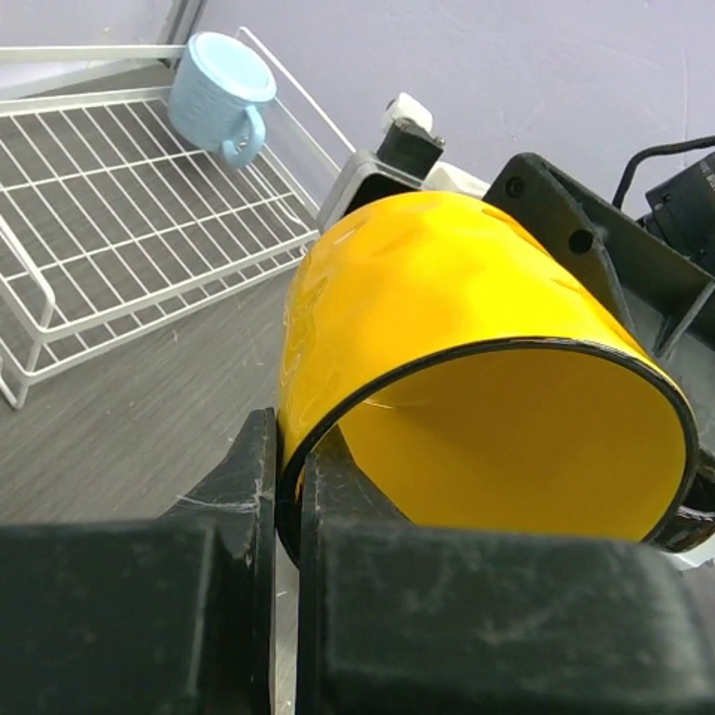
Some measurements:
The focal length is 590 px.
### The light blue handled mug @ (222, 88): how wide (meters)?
0.097 meters.

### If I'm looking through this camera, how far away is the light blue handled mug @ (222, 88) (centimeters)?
59.1 centimeters.

